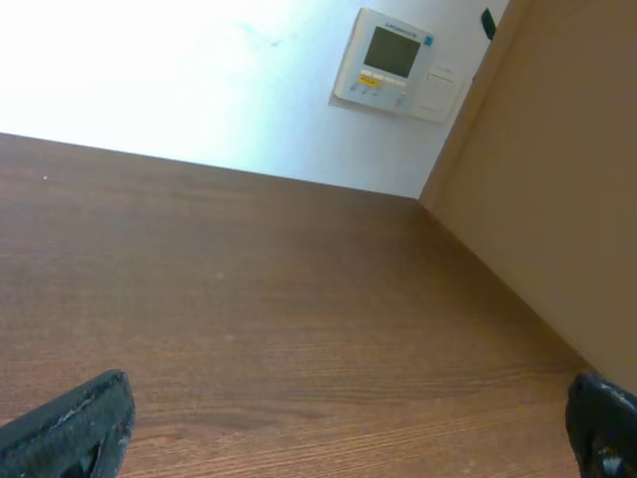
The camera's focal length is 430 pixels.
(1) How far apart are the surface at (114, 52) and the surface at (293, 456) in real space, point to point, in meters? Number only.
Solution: 0.481
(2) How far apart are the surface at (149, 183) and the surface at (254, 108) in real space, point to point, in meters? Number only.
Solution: 0.180
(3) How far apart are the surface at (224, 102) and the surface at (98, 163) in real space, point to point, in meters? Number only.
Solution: 0.176
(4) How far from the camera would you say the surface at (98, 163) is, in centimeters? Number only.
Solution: 53.0
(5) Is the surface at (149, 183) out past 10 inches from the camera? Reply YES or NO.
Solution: YES
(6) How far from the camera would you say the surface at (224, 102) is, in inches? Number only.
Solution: 23.2
